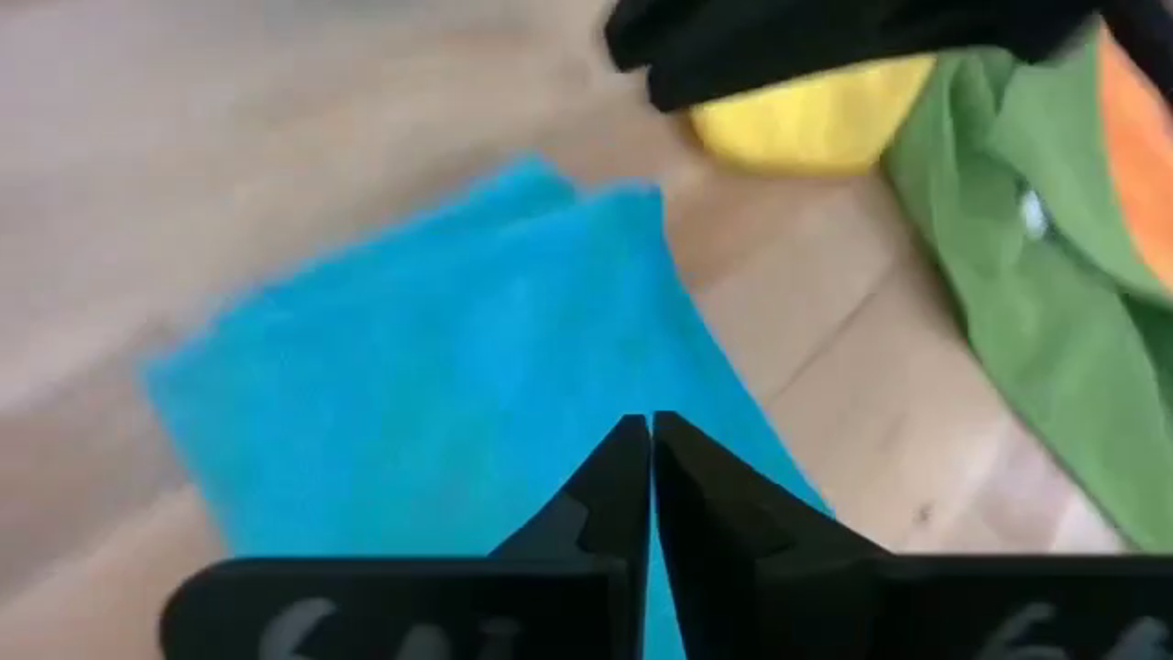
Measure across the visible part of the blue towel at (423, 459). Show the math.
Actual size ~ 15.4 cm
Opposite edges: (235, 552), (703, 322)
Size in pixels = sqrt((703 - 235)**2 + (552 - 322)**2) = 521 px
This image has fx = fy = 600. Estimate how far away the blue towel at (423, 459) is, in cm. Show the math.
Distance = focal length * actual size / size in pixels = 600 * 15.4 / 521 = 17.7 cm
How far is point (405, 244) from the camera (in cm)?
17.8
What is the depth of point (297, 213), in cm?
16.9
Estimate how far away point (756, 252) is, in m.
0.233
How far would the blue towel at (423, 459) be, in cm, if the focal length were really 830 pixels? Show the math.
Distance = focal length * actual size / size in pixels = 830 * 15.4 / 521 = 24.5 cm
